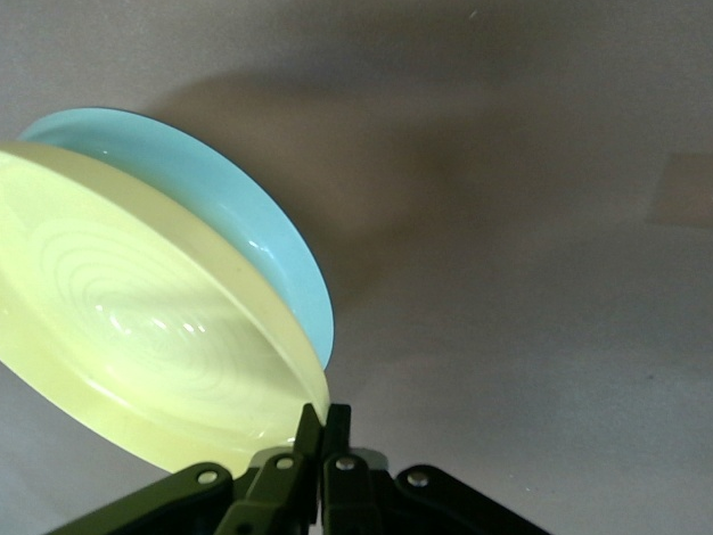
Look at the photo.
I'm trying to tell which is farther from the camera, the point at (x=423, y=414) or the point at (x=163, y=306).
the point at (x=423, y=414)
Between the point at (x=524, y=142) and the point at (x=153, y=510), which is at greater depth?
the point at (x=524, y=142)
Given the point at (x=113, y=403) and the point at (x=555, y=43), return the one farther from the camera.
the point at (x=113, y=403)
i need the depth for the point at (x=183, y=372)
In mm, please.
187 millimetres
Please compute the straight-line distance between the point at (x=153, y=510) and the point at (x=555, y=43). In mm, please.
154 millimetres
